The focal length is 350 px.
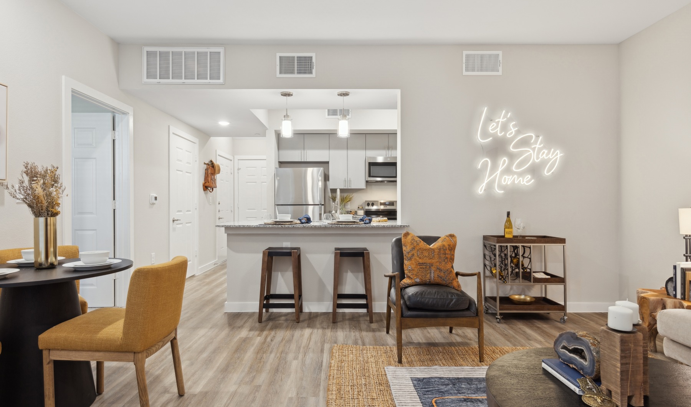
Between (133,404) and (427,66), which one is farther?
(427,66)

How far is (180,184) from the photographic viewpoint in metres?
5.09

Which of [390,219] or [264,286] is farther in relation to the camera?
[390,219]

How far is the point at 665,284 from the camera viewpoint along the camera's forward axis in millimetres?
2990

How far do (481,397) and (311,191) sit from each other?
4.19 metres

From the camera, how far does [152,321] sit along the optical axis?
5.76 feet

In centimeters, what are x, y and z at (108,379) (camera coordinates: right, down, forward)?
(-156, 116, 231)

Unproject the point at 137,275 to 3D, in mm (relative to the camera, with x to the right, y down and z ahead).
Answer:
(-997, 345, 1680)

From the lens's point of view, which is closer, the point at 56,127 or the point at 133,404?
the point at 133,404

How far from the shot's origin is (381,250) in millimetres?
3760

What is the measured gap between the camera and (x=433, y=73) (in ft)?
12.3

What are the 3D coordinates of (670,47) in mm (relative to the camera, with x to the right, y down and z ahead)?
(2930, -1402, 3158)

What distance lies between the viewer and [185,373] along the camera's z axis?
2375mm

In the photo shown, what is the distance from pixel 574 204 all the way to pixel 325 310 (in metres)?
2.88

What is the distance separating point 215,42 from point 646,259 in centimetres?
484

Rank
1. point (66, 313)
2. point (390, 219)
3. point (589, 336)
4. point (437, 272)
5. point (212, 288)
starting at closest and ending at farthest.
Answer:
point (589, 336), point (66, 313), point (437, 272), point (212, 288), point (390, 219)

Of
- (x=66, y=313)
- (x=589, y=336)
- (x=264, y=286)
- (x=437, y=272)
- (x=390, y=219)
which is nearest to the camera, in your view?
(x=589, y=336)

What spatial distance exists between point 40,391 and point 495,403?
218cm

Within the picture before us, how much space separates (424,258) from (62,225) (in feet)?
10.1

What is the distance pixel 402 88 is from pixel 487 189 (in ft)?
4.62

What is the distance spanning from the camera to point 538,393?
4.33 ft

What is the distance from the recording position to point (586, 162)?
374cm

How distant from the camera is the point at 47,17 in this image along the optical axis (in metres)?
2.83
